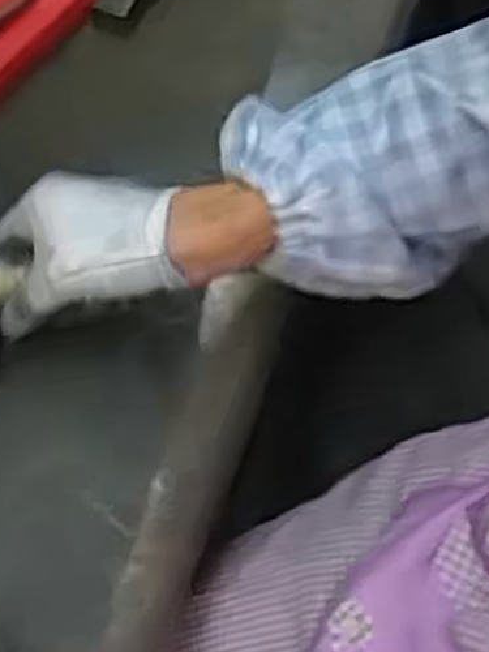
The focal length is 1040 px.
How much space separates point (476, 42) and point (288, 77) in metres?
0.228

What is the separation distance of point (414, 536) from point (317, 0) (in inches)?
17.39

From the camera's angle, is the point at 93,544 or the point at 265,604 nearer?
the point at 93,544

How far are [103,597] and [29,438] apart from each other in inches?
3.85

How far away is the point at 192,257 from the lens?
0.491 meters

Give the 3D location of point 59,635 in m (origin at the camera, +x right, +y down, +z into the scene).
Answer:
(-0.088, 0.147, 0.493)

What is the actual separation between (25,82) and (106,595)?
338 mm

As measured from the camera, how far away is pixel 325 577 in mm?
589

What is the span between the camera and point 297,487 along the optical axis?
52.26 inches

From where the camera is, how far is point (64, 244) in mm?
496

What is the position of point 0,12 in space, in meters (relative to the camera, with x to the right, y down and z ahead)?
(-0.161, -0.207, 0.677)

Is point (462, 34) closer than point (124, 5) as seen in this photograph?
Yes

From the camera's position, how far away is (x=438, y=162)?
492 millimetres

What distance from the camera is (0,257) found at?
54.2 centimetres

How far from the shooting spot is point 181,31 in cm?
72.9

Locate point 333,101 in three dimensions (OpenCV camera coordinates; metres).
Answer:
(0.042, -0.107, 0.499)

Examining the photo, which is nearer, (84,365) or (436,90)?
(436,90)

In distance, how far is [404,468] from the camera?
60.2 centimetres

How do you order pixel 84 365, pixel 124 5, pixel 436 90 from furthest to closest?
pixel 124 5, pixel 84 365, pixel 436 90

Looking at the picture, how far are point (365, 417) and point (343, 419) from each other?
3.7cm

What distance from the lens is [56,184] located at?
1.686 ft

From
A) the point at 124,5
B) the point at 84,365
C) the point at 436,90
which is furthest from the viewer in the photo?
the point at 124,5

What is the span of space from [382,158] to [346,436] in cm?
90.7
